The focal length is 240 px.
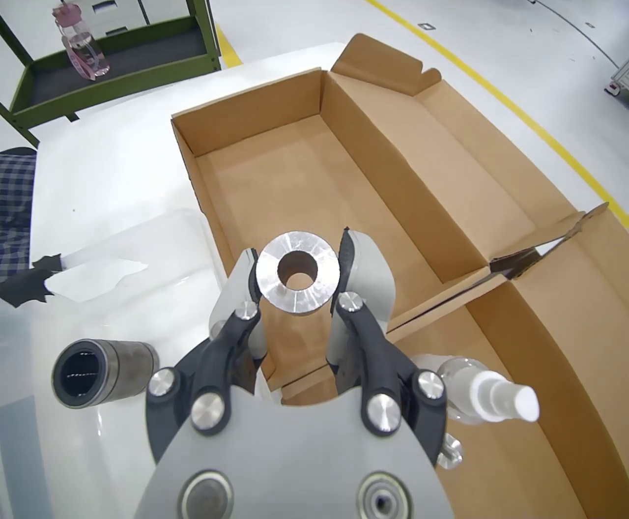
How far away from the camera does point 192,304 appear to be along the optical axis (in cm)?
25.4

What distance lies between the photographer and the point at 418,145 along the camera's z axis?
0.888ft

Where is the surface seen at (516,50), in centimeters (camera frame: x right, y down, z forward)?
(146.7, -137.5, 141.9)

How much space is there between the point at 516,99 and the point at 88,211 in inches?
76.04

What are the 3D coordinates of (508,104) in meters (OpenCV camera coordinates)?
(1.132, -0.805, 1.195)

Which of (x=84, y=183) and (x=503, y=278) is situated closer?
(x=503, y=278)

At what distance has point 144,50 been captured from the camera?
0.765m

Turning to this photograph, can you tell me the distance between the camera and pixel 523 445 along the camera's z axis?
0.627 ft

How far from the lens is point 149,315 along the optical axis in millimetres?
250

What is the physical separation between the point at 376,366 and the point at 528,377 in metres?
0.243

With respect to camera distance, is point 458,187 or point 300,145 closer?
point 458,187

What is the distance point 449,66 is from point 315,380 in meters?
1.883

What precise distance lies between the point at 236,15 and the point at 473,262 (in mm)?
2322

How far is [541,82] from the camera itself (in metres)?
1.284

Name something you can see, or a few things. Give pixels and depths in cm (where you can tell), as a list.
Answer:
- dark cylindrical bearing (100, 366): 16.9 cm
- green shelf cart (151, 77): 65.7 cm
- silver metal ring (298, 278)
- small white spray bottle (483, 391): 11.3 cm

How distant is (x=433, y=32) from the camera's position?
1.487 meters

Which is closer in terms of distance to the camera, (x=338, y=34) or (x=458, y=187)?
(x=458, y=187)

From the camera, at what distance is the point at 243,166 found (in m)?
0.319
